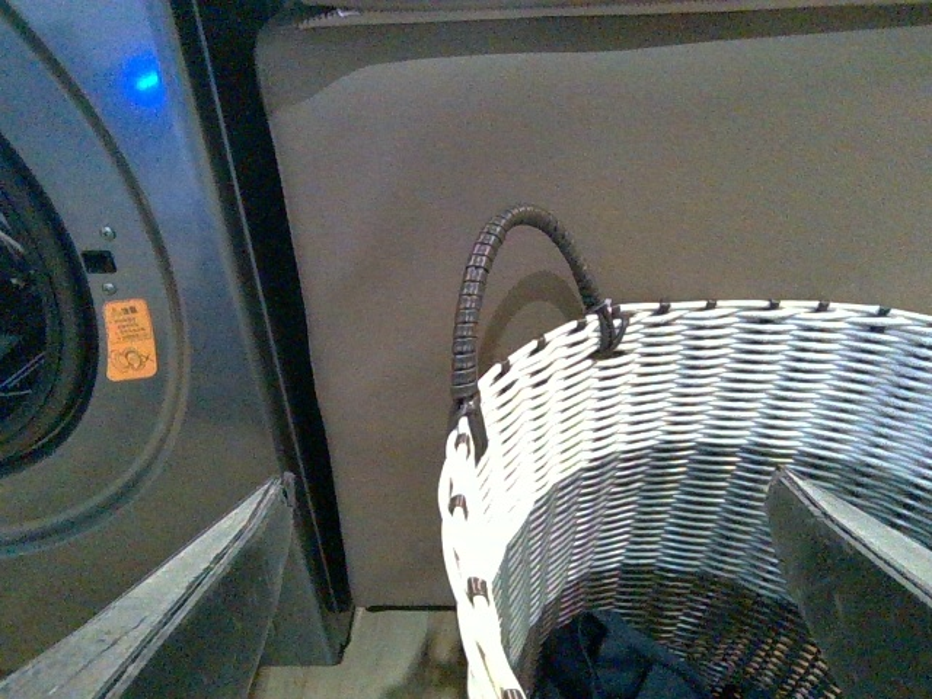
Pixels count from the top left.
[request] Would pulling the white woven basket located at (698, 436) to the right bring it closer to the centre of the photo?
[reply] no
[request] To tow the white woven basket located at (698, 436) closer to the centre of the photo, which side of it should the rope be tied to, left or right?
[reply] left
